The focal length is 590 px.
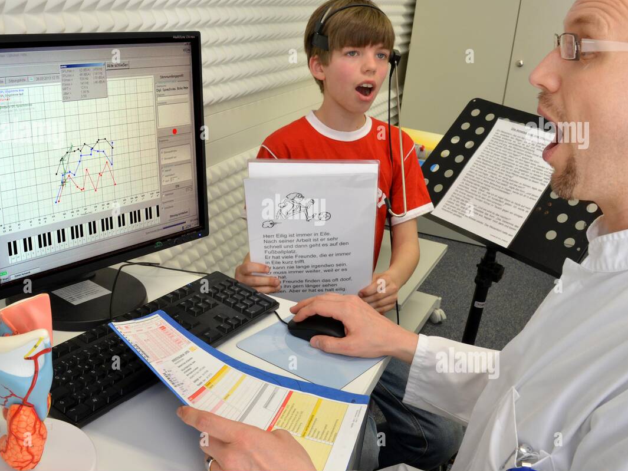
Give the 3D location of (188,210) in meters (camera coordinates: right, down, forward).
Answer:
(-0.26, -0.05, 1.19)

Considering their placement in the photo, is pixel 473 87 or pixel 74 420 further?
pixel 473 87

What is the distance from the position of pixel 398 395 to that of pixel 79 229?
3.02ft

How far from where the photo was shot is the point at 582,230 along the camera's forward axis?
1.43 m

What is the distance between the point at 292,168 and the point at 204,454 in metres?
0.57

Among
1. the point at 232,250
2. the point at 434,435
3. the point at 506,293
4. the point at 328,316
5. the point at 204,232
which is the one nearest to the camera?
the point at 328,316

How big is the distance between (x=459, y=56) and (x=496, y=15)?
29 cm

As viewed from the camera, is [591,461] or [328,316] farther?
[328,316]

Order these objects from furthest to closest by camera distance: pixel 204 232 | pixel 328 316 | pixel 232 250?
pixel 232 250 → pixel 204 232 → pixel 328 316

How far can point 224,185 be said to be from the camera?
1936 mm

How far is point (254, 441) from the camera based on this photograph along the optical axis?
70 centimetres

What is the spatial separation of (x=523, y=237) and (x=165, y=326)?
0.95 m

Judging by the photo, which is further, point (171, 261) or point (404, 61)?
point (404, 61)

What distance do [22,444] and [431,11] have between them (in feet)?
11.4

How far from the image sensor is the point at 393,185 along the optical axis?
180 cm

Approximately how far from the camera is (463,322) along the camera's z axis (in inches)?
112

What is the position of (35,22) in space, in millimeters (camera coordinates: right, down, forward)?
(-530, -405, 1101)

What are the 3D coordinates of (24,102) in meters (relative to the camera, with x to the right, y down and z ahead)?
(-0.44, -0.20, 0.87)

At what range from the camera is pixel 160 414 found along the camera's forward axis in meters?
0.80

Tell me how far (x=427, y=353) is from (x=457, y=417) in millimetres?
148

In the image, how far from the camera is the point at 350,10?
164cm

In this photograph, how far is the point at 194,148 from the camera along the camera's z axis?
1.16 meters

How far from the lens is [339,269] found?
1233mm
